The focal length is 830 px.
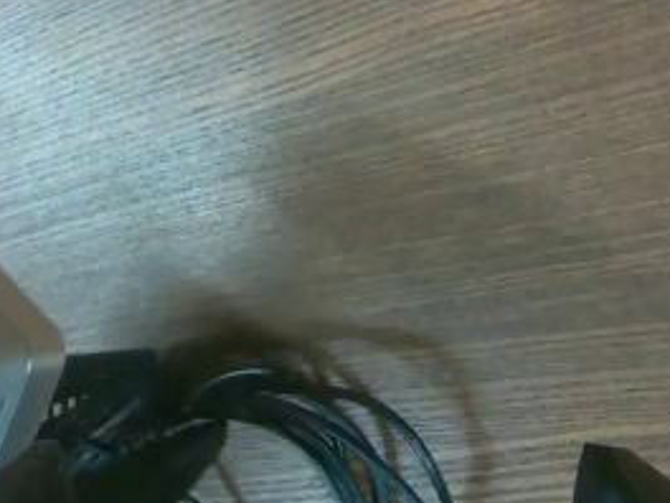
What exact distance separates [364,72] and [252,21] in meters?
0.040

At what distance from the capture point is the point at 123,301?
29.2 centimetres

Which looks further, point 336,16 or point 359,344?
point 359,344

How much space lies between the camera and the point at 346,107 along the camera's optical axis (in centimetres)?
24.6

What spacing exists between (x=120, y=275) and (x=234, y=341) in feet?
0.159

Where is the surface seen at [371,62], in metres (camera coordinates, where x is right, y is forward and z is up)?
(0.011, 0.240, 0.056)

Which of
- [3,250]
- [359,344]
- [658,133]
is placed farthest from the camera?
[3,250]

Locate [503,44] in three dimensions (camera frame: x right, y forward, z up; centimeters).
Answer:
(4.7, 22.5, 5.8)

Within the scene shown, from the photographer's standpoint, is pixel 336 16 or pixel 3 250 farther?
pixel 3 250

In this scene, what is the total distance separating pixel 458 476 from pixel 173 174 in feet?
0.435

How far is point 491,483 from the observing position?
256 millimetres

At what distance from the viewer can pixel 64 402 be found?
264 millimetres

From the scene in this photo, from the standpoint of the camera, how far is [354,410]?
26.8 cm

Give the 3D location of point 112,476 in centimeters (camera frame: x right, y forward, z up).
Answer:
(-6.1, 23.0, -6.1)

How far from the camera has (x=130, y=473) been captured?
0.770ft

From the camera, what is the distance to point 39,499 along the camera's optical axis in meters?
0.087

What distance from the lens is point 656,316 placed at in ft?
0.745

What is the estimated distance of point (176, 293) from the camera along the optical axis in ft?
0.930

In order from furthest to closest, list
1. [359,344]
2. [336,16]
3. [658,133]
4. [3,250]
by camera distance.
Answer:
1. [3,250]
2. [359,344]
3. [336,16]
4. [658,133]

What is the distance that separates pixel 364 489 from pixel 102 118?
0.150 m

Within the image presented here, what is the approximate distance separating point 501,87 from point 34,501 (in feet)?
0.582

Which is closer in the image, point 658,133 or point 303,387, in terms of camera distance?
point 658,133

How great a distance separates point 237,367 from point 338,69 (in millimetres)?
105
